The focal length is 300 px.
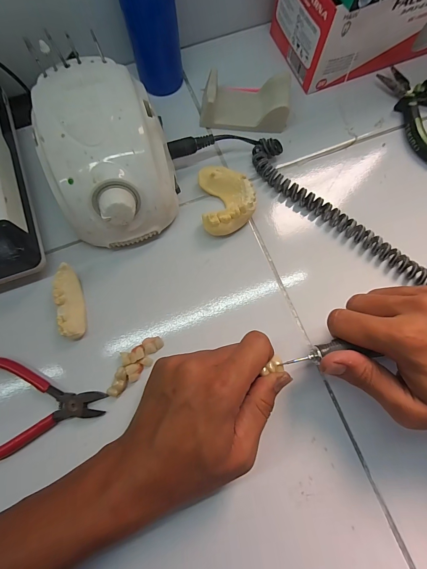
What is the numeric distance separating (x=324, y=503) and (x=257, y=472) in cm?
5.8

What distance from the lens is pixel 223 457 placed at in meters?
0.192

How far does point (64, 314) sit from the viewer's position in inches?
10.47

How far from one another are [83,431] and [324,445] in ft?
0.679

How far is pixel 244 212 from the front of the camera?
278 mm

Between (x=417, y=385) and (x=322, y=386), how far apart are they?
0.079 metres

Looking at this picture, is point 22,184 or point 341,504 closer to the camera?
point 341,504

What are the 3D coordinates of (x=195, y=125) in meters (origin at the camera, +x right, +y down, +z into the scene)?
(-0.020, -0.175, 0.326)

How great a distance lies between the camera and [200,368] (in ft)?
0.681

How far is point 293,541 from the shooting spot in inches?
9.32

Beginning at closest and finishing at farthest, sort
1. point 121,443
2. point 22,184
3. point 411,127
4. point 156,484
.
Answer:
point 156,484 < point 121,443 < point 22,184 < point 411,127

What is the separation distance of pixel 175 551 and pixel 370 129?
438 millimetres

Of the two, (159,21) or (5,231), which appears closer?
(5,231)

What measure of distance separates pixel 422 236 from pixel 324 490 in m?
0.302

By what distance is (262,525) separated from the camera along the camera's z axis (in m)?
0.240

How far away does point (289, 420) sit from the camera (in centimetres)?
25.5

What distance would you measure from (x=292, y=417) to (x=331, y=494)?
64 millimetres

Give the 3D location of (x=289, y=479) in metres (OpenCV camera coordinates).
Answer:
(0.063, 0.161, 0.245)

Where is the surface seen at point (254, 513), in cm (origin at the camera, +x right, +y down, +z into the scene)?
(3.3, 18.5, 24.0)

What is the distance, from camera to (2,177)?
0.802 ft

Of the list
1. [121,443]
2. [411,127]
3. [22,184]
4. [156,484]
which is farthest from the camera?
[411,127]

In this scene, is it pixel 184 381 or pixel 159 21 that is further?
pixel 159 21

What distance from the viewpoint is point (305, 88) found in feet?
1.094
